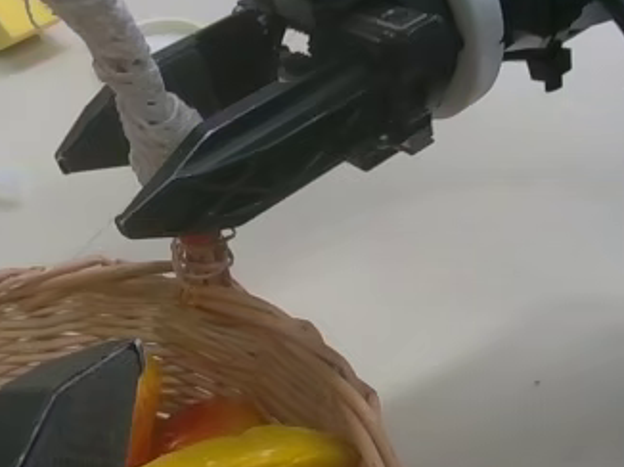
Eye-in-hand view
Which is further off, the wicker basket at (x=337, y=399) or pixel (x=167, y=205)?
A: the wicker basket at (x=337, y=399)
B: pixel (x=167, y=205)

A

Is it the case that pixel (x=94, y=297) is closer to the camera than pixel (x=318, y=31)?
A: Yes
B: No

B

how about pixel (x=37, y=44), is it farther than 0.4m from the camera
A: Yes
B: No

A

